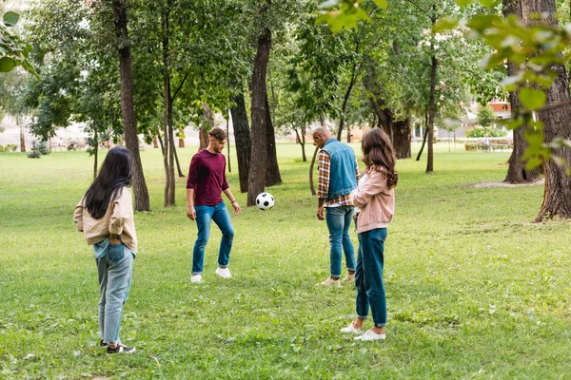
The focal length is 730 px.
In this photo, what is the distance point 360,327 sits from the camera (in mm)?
6609

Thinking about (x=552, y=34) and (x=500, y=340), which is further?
(x=500, y=340)

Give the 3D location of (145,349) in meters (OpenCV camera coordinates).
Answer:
(-1.21, 1.37, 6.25)

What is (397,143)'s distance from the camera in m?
45.7

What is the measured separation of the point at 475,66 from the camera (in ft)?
76.2

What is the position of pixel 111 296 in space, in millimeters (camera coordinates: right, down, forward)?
(-1449, 893, 6062)

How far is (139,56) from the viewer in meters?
22.9

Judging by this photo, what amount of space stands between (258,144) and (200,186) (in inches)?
528

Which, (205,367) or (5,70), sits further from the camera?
(205,367)

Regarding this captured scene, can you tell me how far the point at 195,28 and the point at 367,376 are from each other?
18.0 metres

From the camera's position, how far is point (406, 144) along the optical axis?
4666 cm

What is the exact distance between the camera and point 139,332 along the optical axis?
6906 millimetres

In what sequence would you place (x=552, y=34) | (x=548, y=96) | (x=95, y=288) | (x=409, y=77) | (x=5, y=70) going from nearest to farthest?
(x=552, y=34)
(x=5, y=70)
(x=95, y=288)
(x=548, y=96)
(x=409, y=77)

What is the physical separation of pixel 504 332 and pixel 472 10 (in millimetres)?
17643

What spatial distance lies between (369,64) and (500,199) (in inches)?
293

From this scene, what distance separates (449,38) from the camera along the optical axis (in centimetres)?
2919

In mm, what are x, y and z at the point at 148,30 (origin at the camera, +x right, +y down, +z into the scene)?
(-4037, -4712, 21484)

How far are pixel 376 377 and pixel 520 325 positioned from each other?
6.45ft

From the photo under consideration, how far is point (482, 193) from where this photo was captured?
2125 centimetres

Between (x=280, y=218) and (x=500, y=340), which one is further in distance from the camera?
(x=280, y=218)

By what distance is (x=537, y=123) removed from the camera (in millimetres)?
1950

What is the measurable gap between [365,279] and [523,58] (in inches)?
177

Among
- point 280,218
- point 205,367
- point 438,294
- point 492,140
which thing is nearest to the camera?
point 205,367
